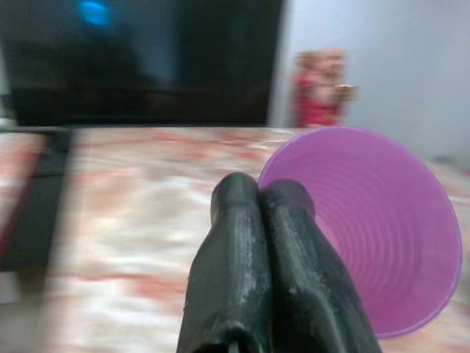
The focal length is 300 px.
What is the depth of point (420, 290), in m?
0.107
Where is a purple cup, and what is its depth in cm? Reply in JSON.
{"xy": [385, 215], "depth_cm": 13.3}
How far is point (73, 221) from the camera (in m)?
0.376
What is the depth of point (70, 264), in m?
0.306
